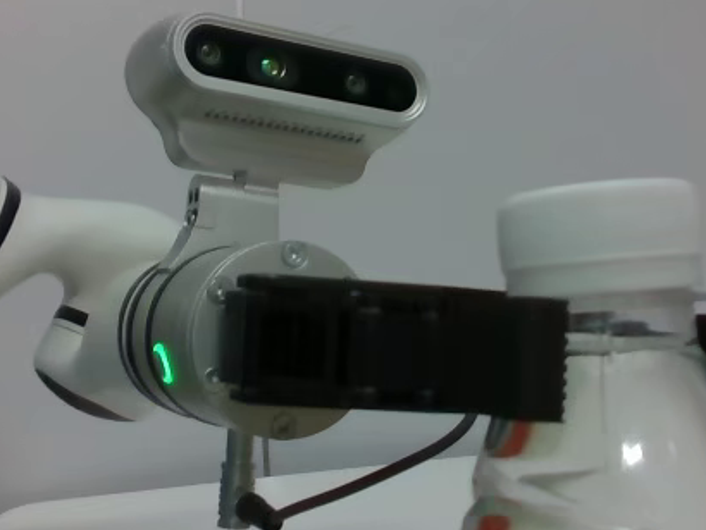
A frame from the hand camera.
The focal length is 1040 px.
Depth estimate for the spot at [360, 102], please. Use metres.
Close to 0.295 m.

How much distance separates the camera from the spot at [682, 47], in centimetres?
76.7 cm from the camera.

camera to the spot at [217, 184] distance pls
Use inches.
Roughly 12.5 in from the viewpoint.

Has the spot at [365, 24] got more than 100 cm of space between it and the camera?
nope

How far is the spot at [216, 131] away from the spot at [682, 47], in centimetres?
I'd say 56.1 cm.

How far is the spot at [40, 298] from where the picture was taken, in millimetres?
Around 740 mm.

